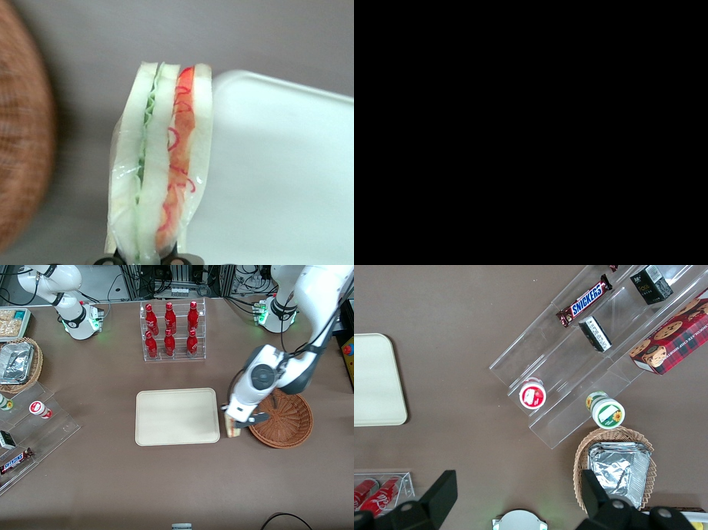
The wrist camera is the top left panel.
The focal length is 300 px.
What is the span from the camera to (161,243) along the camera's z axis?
4.76 inches

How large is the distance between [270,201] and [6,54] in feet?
0.867

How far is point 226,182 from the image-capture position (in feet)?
0.967

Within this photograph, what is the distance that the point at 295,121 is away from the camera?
285 millimetres

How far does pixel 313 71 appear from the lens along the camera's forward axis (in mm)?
277

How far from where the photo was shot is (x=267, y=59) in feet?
0.900

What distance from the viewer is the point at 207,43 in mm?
270

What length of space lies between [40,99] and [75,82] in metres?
0.059

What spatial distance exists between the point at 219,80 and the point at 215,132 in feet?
0.159

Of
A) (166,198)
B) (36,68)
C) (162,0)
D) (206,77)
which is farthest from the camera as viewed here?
(162,0)

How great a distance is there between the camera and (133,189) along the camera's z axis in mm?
127

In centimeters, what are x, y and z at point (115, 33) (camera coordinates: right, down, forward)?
(-5.4, -8.7, 26.5)

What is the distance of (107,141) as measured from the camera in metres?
0.283

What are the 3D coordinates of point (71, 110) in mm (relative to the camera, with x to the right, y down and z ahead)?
(-98, -20, 275)

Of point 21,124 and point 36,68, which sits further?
point 21,124

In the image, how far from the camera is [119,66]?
0.887 feet

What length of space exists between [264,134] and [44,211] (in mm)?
230

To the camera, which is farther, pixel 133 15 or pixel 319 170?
pixel 319 170

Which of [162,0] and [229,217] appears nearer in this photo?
[162,0]

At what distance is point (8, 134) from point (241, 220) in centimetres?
23.8

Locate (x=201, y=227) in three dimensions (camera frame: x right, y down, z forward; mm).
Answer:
(25, 97, 302)

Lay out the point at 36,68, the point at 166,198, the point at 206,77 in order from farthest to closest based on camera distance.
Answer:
the point at 36,68
the point at 206,77
the point at 166,198

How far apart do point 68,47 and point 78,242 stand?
0.192 meters
